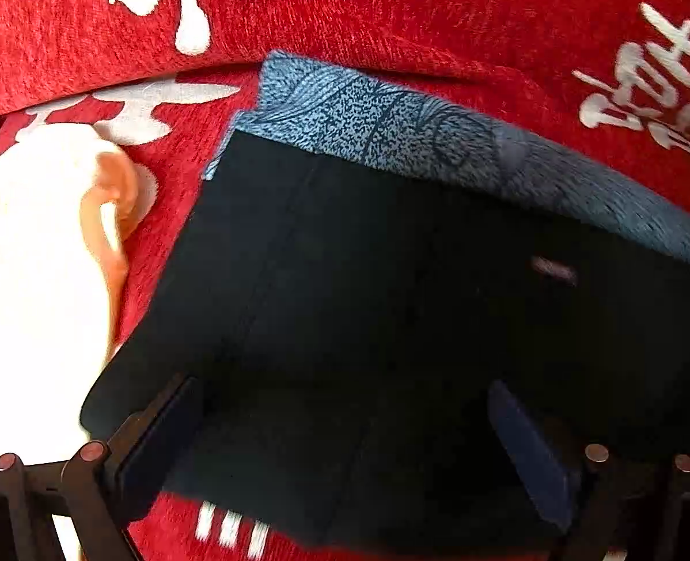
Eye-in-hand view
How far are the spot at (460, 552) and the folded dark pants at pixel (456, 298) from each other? 0.107 m
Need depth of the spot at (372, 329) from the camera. 0.139 m
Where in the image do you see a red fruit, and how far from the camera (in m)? The camera can't see the red fruit from here.
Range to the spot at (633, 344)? 0.132 m
